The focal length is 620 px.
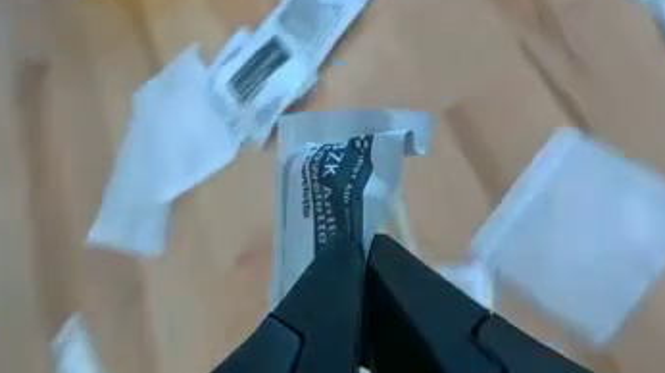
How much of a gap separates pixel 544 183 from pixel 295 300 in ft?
0.625

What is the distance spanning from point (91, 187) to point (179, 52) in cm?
9.7

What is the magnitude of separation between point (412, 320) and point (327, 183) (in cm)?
4.8

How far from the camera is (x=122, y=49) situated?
1.316ft

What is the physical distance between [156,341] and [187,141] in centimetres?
10.7

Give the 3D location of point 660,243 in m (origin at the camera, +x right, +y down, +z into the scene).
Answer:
(0.114, 0.020, 0.223)

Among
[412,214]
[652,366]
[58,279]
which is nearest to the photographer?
[652,366]

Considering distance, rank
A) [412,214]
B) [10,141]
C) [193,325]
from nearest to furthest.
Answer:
[412,214], [193,325], [10,141]

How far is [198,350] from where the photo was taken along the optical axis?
0.300 meters

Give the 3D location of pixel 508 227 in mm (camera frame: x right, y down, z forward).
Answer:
(69, 16, 249)

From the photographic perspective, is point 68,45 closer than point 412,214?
No

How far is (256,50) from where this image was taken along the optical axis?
1.101 feet

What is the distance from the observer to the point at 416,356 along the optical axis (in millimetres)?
76

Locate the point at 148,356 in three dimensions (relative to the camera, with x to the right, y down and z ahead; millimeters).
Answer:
(-92, 85, 313)

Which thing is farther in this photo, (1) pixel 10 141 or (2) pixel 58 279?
(1) pixel 10 141

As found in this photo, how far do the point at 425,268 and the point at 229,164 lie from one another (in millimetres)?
245

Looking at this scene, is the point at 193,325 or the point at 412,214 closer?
the point at 412,214

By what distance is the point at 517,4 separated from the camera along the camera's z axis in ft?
0.909

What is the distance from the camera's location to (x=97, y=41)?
0.418 m

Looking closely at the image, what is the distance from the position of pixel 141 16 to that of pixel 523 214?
281 mm

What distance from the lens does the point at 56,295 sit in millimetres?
358

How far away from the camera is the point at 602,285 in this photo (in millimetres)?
227

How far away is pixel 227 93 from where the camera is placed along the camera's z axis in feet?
1.107
